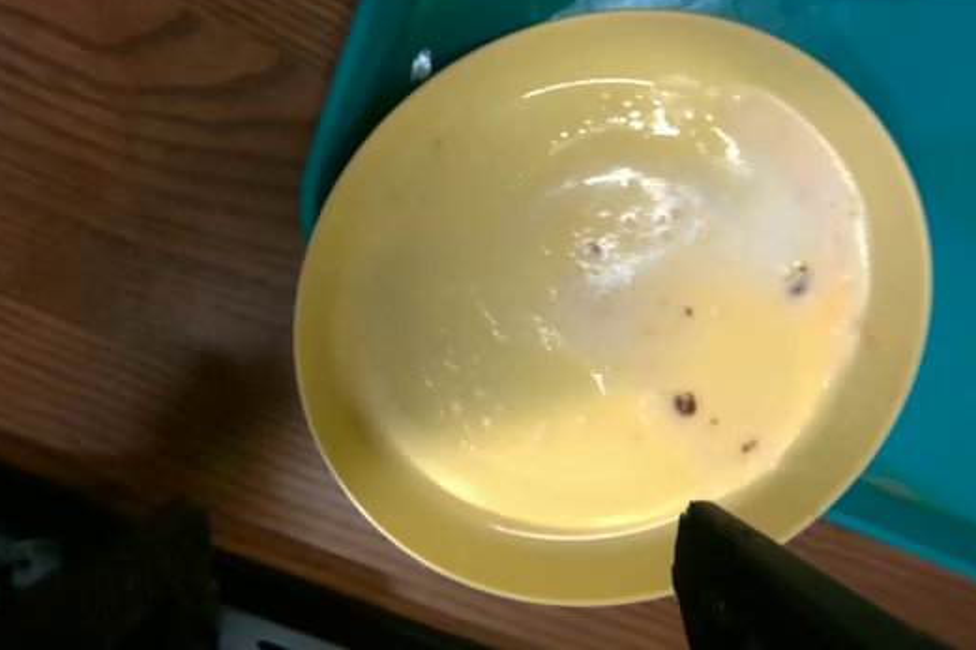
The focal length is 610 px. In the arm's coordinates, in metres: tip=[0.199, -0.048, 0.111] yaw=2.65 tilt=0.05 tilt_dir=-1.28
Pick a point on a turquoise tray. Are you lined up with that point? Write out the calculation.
Turquoise tray: at (933, 51)
Where the gripper would land: (453, 282)
Error right in the picture ≈ 0.133 m
Error up in the picture ≈ 0.070 m
Picture right, in the arm's axes = (cos(yaw), sin(yaw)) = (cos(2.65), sin(2.65)) = (-0.882, 0.472)
Picture up, in the arm's axes = (-sin(yaw), cos(yaw)) = (-0.472, -0.882)
Move = error right · picture right + error up · picture up = 0.133 · (-0.882, 0.472) + 0.070 · (-0.472, -0.882) = (-0.150, 0.001) m
New position = tip + move = (0.199, -0.048) + (-0.150, 0.001) = (0.049, -0.047) m
Distance to move = √((-0.150)² + 0.001²) = 0.150 m
Lined up (within 0.02 m)? 0.150 ≥ 0.02, so no
